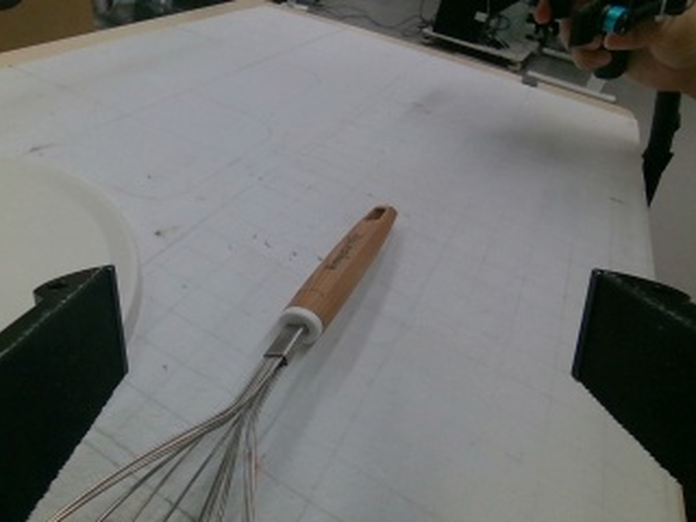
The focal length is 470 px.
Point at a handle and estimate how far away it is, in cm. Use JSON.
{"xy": [322, 294], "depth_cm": 20.6}
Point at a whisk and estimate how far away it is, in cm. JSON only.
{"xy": [162, 483], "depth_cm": 15.9}
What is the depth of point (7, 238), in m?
0.223
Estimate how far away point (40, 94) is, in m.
0.362
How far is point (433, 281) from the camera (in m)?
0.262
